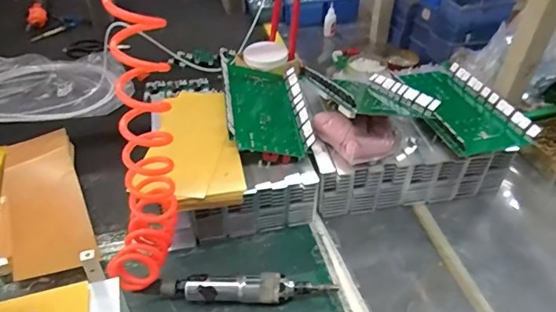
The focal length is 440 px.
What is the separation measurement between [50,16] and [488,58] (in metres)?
1.258

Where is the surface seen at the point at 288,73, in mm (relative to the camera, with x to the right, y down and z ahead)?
(22, -171, 898)

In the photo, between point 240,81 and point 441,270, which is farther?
point 240,81

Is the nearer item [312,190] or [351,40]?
[312,190]

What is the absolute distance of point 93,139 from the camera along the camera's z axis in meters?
0.917

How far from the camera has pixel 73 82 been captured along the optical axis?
1.080 meters

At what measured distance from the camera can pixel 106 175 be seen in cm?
84.2

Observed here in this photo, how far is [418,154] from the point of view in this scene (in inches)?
29.09

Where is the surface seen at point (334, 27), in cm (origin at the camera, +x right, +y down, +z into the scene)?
(17.5, -40.3, 136.0)

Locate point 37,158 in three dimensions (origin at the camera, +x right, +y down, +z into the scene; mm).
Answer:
(-457, 5, 828)

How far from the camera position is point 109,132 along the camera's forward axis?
918mm

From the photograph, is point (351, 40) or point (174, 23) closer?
point (351, 40)

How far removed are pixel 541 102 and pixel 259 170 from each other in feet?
2.048

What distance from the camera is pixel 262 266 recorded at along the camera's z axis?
68.9 centimetres

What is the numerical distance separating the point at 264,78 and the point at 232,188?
1.089ft

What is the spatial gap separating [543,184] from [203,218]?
0.657 metres

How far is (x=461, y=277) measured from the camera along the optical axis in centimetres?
67.0

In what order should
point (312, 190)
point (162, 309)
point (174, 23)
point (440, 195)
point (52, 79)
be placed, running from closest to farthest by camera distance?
point (162, 309) → point (312, 190) → point (440, 195) → point (52, 79) → point (174, 23)

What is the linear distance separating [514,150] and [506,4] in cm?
43.6

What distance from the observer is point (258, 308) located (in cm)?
62.7

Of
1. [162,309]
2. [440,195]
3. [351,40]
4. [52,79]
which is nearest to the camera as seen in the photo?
[162,309]

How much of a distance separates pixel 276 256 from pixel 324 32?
866mm

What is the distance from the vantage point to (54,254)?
27.60 inches
